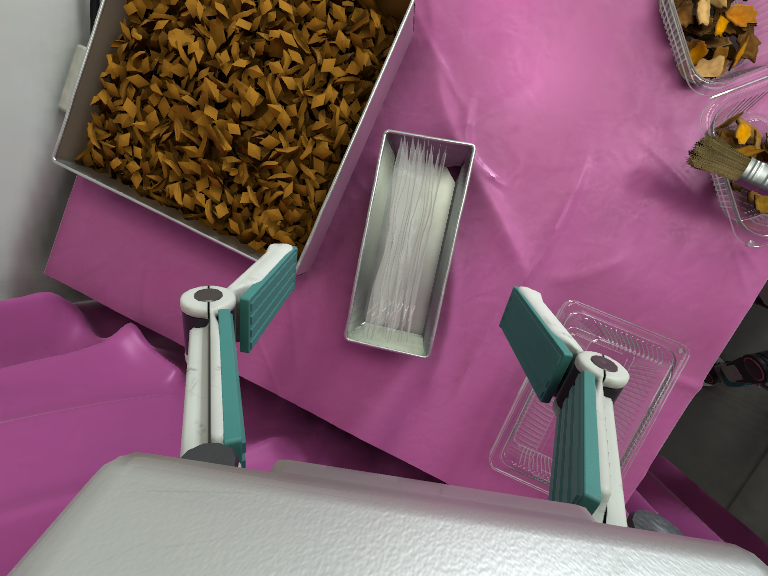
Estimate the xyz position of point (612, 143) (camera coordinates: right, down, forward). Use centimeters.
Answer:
(21.6, -13.6, 33.0)

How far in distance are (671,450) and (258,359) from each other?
4.214 feet

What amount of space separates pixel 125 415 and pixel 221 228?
0.184 m

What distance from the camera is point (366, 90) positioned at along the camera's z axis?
319 millimetres

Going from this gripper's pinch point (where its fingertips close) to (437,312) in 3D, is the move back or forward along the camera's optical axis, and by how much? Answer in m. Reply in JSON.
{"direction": "forward", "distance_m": 0.137}

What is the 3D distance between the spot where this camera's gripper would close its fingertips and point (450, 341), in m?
0.207

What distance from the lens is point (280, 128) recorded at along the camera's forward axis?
1.129 ft

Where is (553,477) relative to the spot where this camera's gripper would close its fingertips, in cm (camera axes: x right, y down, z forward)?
(4.0, 5.0, -7.1)

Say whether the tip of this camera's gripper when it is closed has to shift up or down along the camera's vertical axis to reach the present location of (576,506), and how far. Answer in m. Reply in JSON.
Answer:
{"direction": "down", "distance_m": 0.033}

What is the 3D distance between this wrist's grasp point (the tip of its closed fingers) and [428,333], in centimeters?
17.3

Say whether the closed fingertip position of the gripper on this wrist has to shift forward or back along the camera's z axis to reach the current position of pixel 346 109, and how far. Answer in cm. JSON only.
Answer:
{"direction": "forward", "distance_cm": 14.4}

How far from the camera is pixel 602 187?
33.5cm

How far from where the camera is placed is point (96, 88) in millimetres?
352

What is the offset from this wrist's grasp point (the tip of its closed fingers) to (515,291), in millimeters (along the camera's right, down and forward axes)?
(57, -3, 4)

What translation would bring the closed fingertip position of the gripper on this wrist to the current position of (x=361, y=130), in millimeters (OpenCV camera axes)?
(-30, -149, 150)

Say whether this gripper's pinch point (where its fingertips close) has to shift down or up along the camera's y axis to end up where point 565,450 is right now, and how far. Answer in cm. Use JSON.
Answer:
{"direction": "down", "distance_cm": 4.2}

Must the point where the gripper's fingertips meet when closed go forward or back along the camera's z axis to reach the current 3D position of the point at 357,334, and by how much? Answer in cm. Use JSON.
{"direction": "forward", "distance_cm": 16.6}

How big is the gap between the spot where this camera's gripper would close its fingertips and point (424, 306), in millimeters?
195

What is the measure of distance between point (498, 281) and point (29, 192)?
1.693 feet

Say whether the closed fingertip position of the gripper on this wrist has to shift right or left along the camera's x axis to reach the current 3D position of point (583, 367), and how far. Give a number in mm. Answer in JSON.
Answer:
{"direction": "right", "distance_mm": 60}
